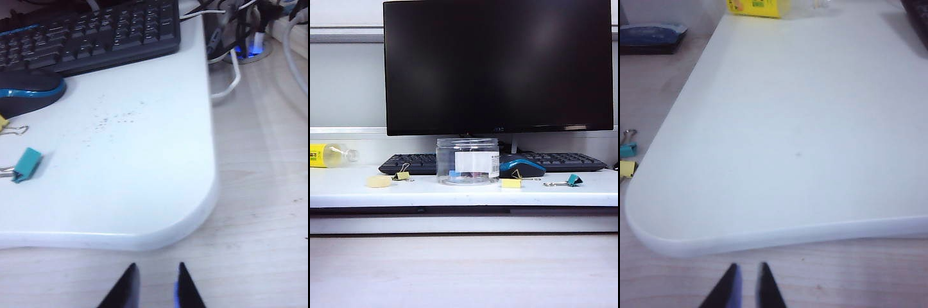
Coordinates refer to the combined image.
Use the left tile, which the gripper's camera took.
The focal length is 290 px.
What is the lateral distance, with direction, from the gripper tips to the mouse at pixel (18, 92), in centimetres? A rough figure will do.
Estimate: 17 centimetres to the left.

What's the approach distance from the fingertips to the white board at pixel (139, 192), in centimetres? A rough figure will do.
Roughly 9 centimetres.

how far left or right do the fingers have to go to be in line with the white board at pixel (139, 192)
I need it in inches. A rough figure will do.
1 inch to the left.

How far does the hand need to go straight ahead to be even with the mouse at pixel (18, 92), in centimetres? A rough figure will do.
22 centimetres along the approach axis.

